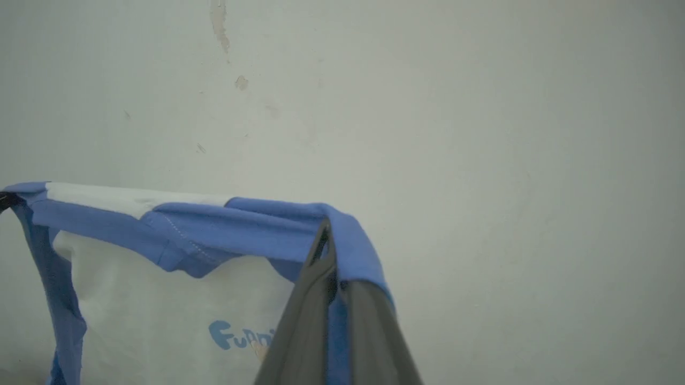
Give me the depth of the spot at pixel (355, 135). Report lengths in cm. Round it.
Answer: That's 35 centimetres.
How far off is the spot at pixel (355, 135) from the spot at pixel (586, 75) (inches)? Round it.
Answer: About 10 inches, straight-line.
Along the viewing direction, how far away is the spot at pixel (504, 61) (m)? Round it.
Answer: The spot at pixel (504, 61) sits about 0.29 metres away.
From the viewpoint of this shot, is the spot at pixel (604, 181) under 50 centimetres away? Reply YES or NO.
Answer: YES.
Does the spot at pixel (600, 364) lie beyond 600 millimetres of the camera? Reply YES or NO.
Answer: NO.
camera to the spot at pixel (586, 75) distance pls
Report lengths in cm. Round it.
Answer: The spot at pixel (586, 75) sits about 27 centimetres away.
